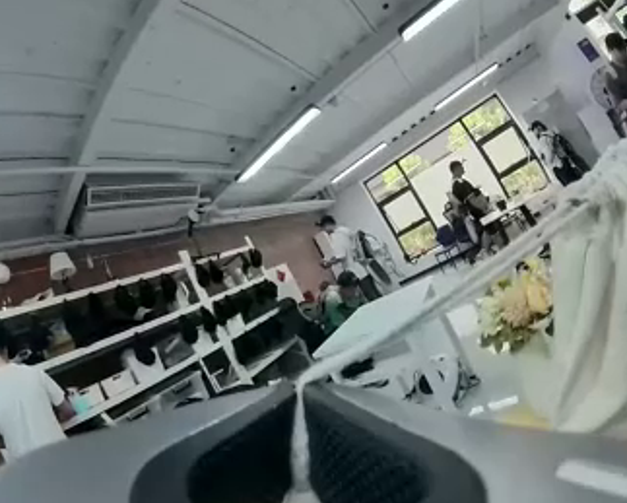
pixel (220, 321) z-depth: 9 feet.
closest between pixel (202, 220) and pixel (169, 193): Pixel (169, 193).
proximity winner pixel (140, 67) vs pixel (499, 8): Pixel (140, 67).
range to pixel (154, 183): 9 feet.
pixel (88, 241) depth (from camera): 8 feet.
